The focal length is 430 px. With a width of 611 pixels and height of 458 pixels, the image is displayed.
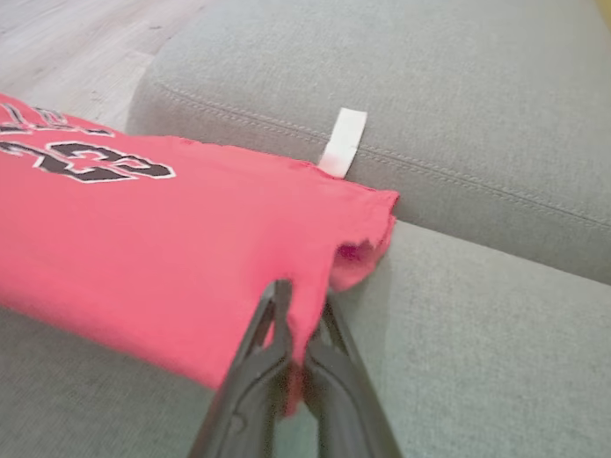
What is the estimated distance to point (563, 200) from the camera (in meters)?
0.374

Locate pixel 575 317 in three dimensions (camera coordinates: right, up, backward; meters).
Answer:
(0.153, -0.050, -0.245)

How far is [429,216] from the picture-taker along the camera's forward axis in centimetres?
38.6

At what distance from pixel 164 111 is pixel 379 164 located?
210 millimetres

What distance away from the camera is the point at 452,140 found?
39.0cm

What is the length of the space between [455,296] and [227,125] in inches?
10.44

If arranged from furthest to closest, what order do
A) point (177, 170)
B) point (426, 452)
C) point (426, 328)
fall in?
point (177, 170) > point (426, 328) > point (426, 452)

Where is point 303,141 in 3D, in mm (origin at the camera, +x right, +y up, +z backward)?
(-2, 79, -397)

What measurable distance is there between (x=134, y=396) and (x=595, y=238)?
38.1cm

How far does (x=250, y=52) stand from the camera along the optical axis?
17.20 inches

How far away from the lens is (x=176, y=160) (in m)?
0.263

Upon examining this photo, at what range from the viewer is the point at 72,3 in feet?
4.163

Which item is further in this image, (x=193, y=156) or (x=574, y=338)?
(x=193, y=156)

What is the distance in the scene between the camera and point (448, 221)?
0.384 metres

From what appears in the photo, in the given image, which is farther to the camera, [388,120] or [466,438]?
[388,120]

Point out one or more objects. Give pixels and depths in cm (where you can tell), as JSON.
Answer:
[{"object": "white tag", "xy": [342, 141], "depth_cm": 39.3}, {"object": "garment", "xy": [37, 230]}]

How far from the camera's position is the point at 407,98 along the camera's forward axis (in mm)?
412

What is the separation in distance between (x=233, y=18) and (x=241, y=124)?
0.515 ft
